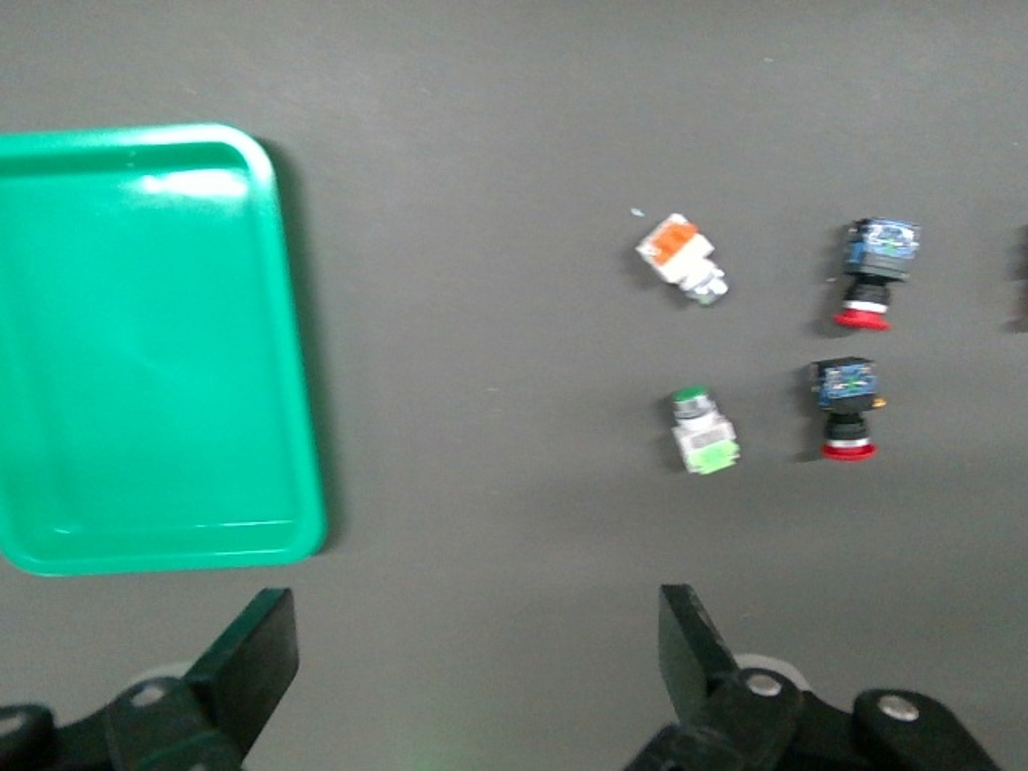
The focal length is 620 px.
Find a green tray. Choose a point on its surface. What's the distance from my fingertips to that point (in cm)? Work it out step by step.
Where the fingertips would meet: pixel (479, 627), depth ~ 16.4 cm
Green tray: pixel (158, 442), depth ~ 50.0 cm
Ahead = object depth - fingertip depth = 50.0 - 16.4 = 33.6 cm
Right of the fingertips ~ -28.1 cm
Down from the fingertips ~ -2.2 cm
Total distance = sqrt(ahead**2 + right**2 + down**2) = sqrt(33.6**2 + (-28.1)**2 + (-2.2)**2) = 43.9 cm
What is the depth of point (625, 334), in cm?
48.0
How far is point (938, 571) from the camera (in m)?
0.524
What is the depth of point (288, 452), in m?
0.500
